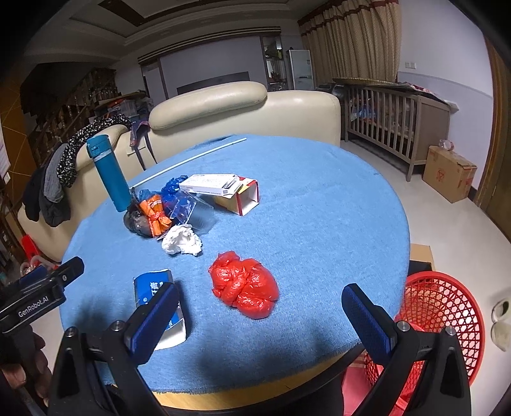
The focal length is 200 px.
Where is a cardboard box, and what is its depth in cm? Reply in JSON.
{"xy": [245, 198], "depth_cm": 34.5}
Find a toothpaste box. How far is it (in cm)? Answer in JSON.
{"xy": [146, 283], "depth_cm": 20.3}
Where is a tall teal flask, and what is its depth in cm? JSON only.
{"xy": [100, 152], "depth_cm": 34.3}
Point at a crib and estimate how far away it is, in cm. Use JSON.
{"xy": [405, 123], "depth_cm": 123.9}
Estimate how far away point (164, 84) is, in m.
3.247
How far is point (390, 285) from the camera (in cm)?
19.5
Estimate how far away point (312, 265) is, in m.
0.243
